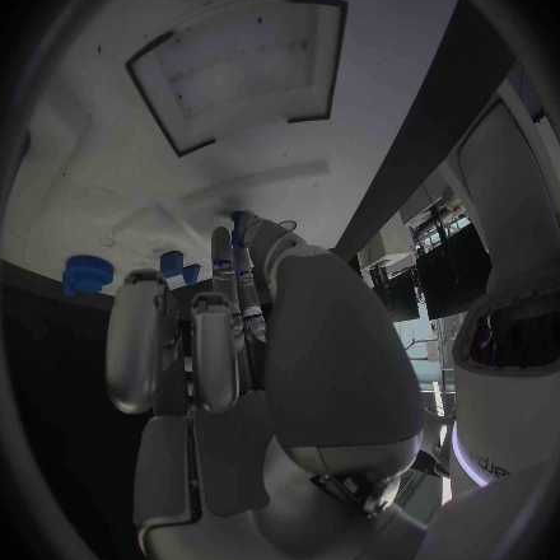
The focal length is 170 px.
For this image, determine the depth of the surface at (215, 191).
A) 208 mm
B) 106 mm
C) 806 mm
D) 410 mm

B

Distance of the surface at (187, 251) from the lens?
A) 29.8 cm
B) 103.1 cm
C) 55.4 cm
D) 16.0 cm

D

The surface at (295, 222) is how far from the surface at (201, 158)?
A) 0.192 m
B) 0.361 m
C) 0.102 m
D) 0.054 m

C

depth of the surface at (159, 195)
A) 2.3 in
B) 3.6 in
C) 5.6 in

B

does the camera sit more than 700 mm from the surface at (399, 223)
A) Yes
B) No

A

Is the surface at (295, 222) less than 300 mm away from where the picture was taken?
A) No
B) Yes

B

